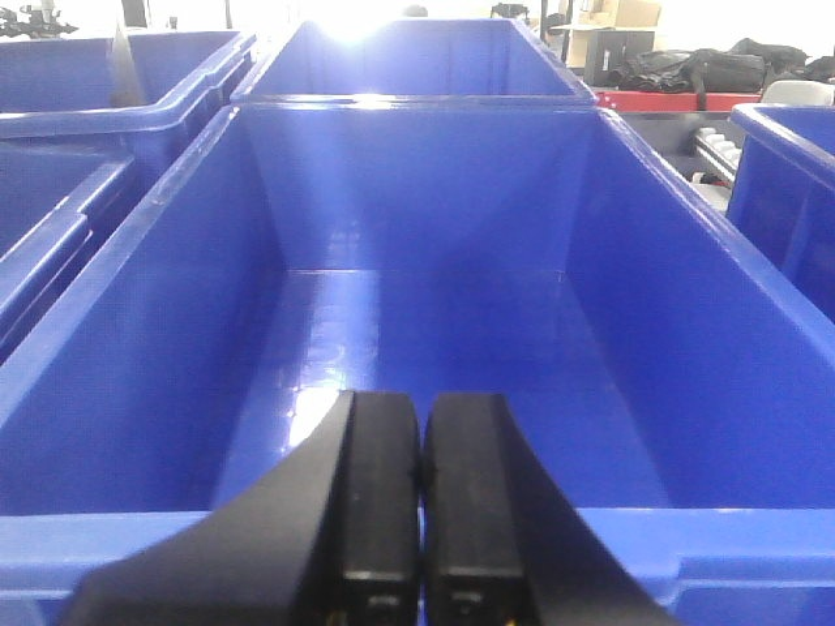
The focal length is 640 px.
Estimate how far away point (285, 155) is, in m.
0.58
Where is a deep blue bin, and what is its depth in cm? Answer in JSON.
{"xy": [431, 59], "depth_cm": 97.0}
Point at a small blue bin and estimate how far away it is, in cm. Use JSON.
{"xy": [56, 81], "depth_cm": 76.2}
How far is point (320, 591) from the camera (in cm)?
7.2
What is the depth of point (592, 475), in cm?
41.4
